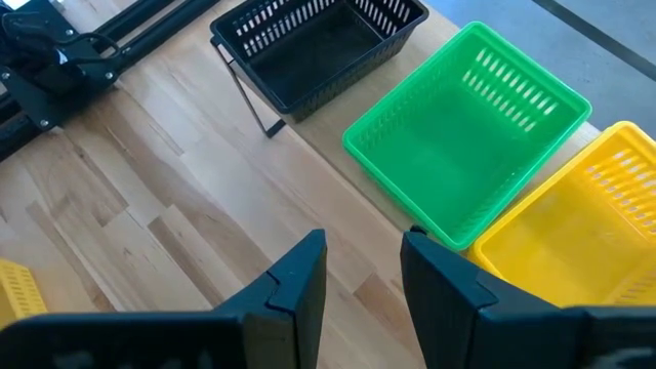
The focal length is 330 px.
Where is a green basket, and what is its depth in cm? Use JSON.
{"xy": [461, 133], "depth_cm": 30.0}
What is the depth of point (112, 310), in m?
0.40
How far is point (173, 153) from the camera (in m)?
0.46
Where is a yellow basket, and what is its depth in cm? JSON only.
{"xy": [568, 246], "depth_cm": 27.4}
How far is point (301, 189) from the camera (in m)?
0.45
